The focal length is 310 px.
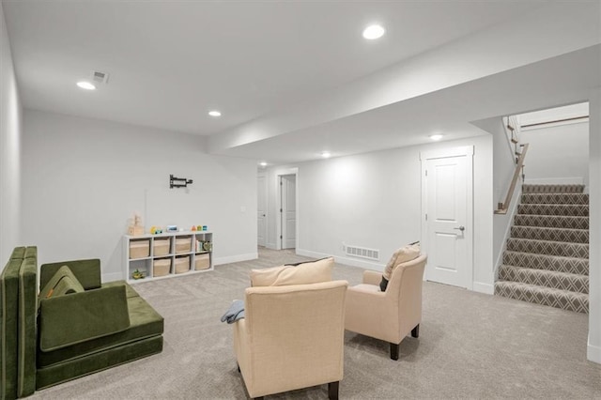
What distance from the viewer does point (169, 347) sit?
278 cm

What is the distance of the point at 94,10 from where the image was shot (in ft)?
7.09

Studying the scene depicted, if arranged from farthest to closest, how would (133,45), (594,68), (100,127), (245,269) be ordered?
(245,269) > (100,127) > (133,45) > (594,68)

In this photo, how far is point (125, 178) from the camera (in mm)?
5301

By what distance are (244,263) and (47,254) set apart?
332 centimetres

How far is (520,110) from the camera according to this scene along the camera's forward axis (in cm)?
319

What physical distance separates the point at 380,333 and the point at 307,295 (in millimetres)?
1140

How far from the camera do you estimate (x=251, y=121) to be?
4.97 metres

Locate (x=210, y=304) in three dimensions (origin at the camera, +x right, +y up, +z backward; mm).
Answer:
(-1161, -1356, -3951)

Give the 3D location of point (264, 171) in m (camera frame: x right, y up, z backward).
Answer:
(-1.06, 0.84, -8.97)

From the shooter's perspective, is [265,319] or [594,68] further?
[594,68]

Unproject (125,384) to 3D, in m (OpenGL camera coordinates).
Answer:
(-1.28, -1.35, -2.23)

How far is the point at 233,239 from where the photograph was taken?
264 inches

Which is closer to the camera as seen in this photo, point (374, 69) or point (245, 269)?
point (374, 69)

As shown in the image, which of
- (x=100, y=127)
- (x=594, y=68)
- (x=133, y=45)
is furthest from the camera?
(x=100, y=127)

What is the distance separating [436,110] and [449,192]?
83.1 inches

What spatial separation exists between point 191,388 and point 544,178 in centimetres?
811

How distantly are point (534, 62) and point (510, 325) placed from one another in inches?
106

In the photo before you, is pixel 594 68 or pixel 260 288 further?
pixel 594 68

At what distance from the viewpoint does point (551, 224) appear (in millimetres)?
5129

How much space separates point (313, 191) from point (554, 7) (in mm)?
5555

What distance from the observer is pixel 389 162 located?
18.8ft

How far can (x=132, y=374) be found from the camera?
7.75 ft
